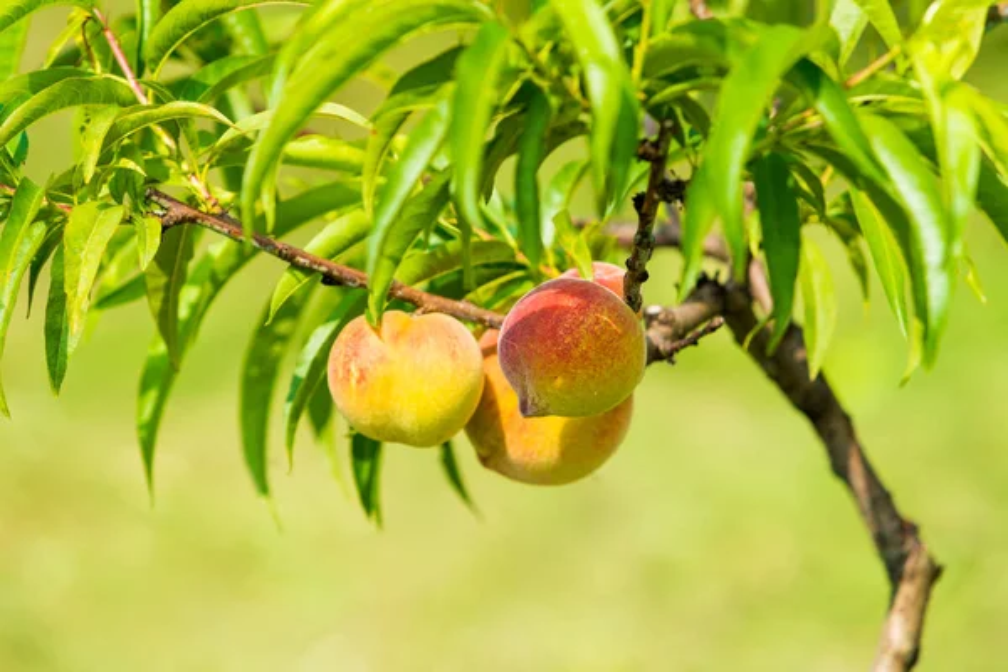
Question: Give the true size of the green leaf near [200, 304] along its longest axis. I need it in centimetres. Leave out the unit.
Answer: 14.8

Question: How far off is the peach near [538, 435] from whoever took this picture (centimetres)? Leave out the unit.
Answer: 84.3

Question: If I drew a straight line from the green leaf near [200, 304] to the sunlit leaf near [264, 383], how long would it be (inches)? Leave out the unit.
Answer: 2.2

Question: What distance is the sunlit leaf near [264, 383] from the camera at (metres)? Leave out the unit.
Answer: 0.928

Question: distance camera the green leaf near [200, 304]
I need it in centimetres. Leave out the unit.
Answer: 89.8

